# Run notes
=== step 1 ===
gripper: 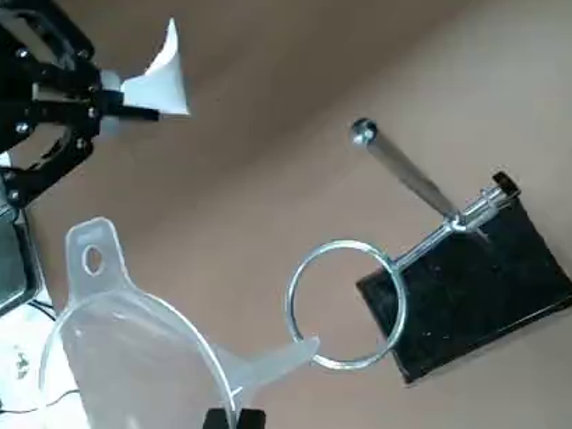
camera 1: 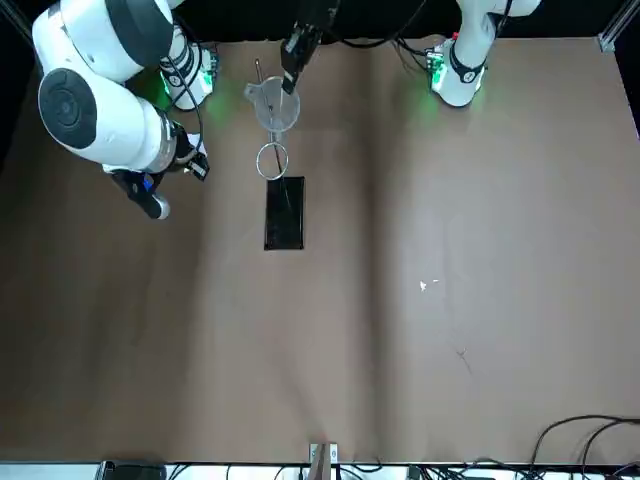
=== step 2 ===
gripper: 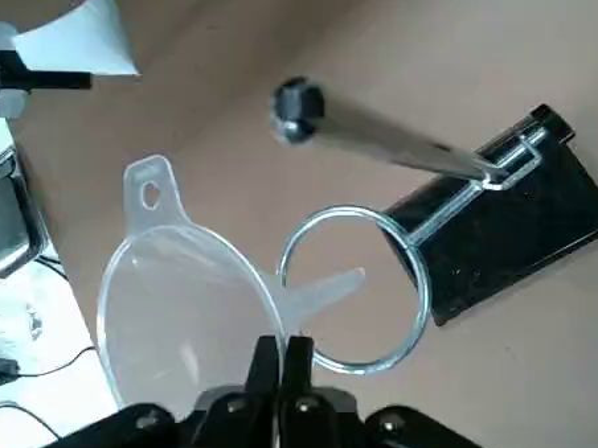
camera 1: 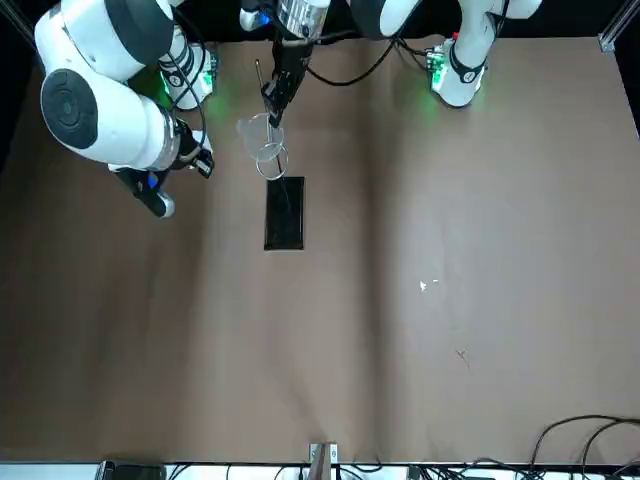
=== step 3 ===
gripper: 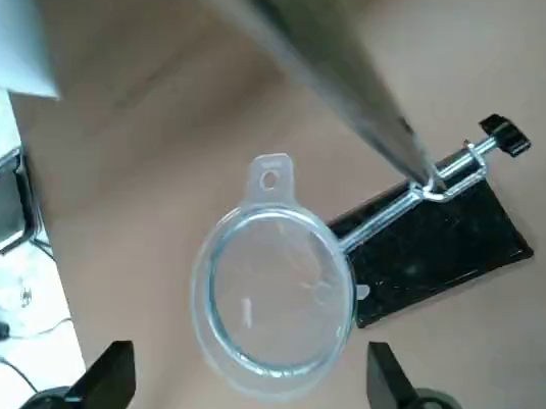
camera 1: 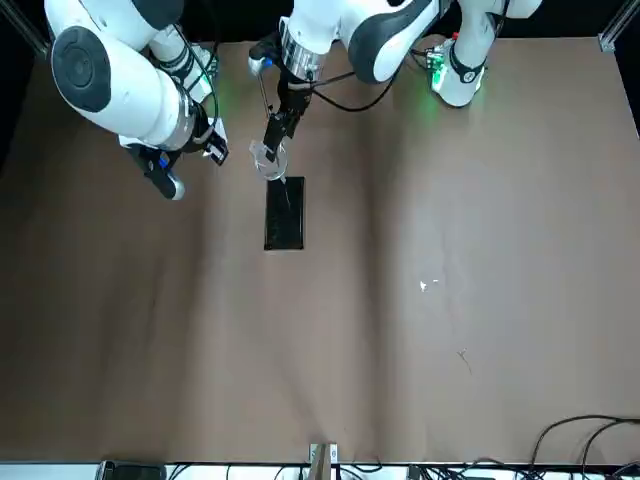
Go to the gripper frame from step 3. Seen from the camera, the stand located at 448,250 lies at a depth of 43.7 centimetres.
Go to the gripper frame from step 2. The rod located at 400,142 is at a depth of 10.9 centimetres.
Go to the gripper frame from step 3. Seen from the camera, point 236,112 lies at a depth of 59.5 centimetres.
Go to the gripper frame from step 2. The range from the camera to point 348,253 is 59.9 centimetres.
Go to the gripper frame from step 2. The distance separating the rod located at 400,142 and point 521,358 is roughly 47.7 centimetres.
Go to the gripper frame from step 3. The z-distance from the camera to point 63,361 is 72.0 centimetres.
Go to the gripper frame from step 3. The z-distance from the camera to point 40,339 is 75.4 centimetres.
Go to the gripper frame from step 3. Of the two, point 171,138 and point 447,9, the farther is point 171,138.
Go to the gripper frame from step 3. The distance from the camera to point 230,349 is 19.4 centimetres.
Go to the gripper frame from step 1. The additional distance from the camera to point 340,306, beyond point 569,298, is 11.5 centimetres.
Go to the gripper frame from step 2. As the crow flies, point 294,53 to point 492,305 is 37.4 centimetres.
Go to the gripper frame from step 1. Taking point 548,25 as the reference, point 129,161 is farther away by 24.6 centimetres.
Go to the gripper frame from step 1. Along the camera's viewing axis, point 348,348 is 66.4 centimetres out.
